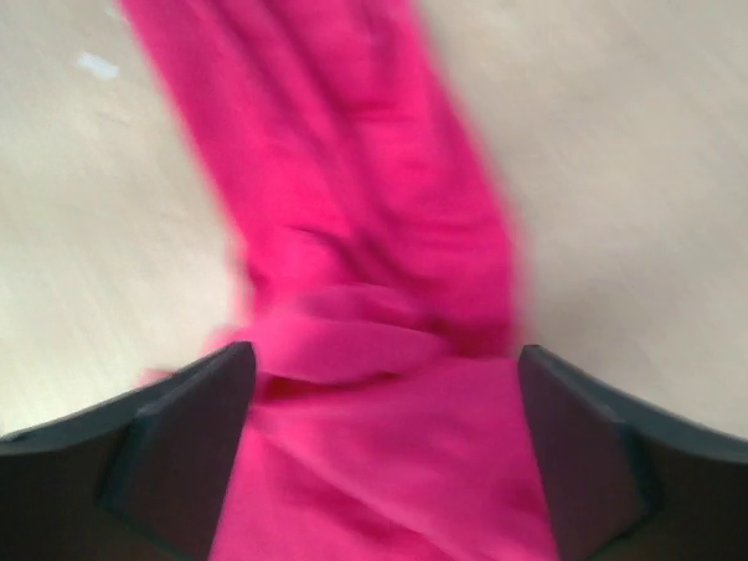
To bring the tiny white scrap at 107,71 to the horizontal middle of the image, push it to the right.
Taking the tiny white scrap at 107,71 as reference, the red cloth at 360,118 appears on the right side in the photo.
